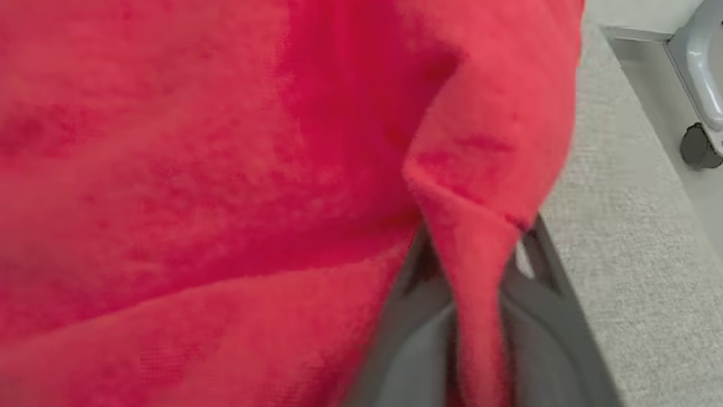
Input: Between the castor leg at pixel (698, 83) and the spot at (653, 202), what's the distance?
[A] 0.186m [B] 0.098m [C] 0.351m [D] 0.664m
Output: D
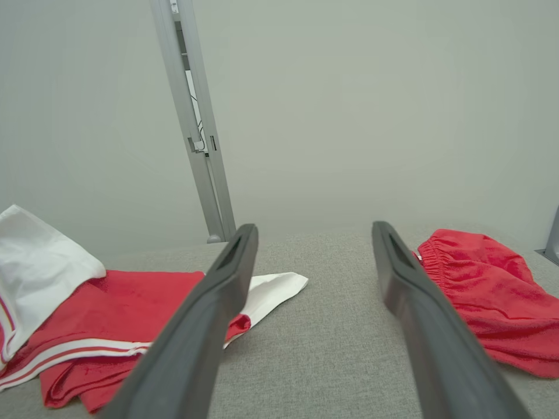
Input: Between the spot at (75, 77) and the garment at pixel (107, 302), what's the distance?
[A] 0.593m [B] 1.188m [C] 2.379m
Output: A
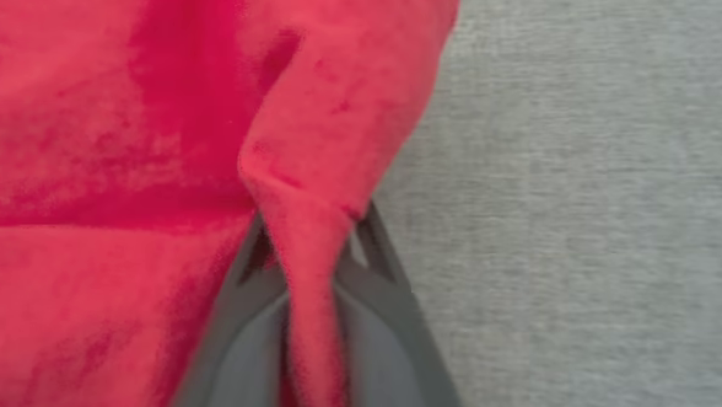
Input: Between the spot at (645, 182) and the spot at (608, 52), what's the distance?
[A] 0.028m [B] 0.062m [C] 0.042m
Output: C
